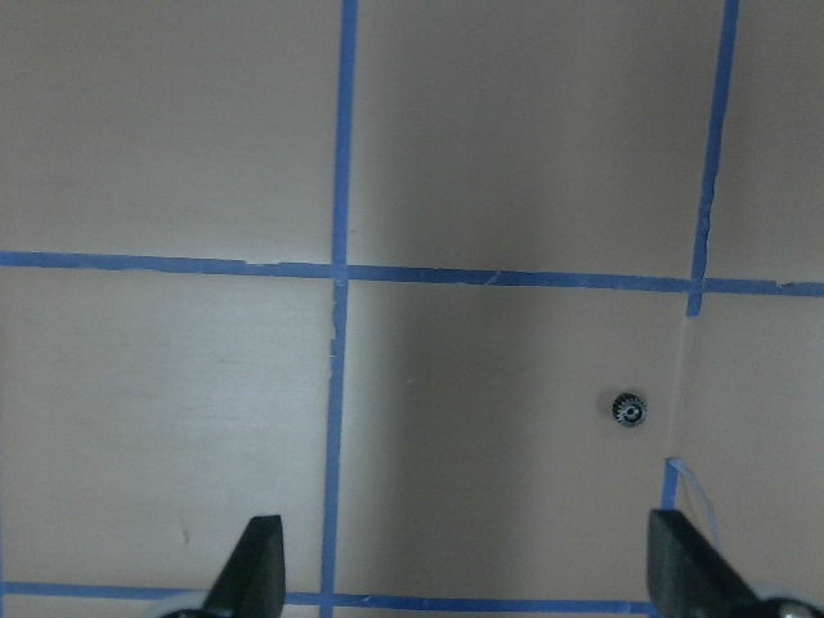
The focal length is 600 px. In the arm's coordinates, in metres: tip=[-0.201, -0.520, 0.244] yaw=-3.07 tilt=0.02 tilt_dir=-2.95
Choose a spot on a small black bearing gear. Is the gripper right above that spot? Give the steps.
Small black bearing gear: at (627, 406)
Spot straight below the gripper: (429, 353)
Error right in the picture ≈ 0.137 m
Error up in the picture ≈ -0.039 m
Picture right, in the arm's axes = (cos(yaw), sin(yaw)) = (cos(-3.07), sin(-3.07)) = (-0.997, -0.072)
Picture up, in the arm's axes = (-sin(yaw), cos(yaw)) = (0.072, -0.997)
Move = error right * picture right + error up * picture up = 0.137 * (-0.997, -0.072) + (-0.039) * (0.072, -0.997) = (-0.139, 0.029) m
Target = tip + move = (-0.201, -0.520) + (-0.139, 0.029) = (-0.340, -0.491) m
Length of the move = sqrt((-0.139)^2 + 0.029^2) = 0.142 m
Lined up (within 0.02 m)? 0.142 >= 0.02, so no
